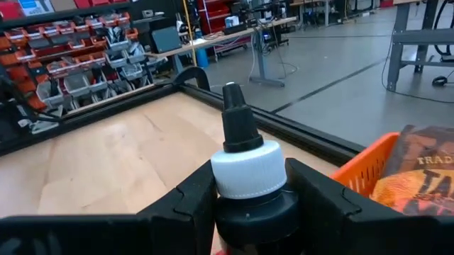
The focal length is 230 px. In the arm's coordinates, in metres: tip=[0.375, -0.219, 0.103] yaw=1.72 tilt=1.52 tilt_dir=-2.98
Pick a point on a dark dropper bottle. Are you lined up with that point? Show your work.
Dark dropper bottle: at (250, 185)
Where the gripper would land if it went straight down: (250, 167)
Gap right in the image: about 0.000 m
Gap up in the image: about -0.026 m
Image right, in the arm's axes = (cos(yaw), sin(yaw)) = (cos(1.72), sin(1.72)) = (-0.149, 0.989)
Image up, in the arm's axes = (-sin(yaw), cos(yaw)) = (-0.989, -0.149)
Move = gap right * image right + gap up * image up = 0.000 * (-0.149, 0.989) + (-0.026) * (-0.989, -0.149) = (0.026, 0.004) m
Goal = tip + move = (0.375, -0.219) + (0.026, 0.004) = (0.401, -0.215) m
Distance to move = sqrt(0.026^2 + 0.004^2) = 0.026 m
Lined up (within 0.02 m)? 0.026 >= 0.02, so no
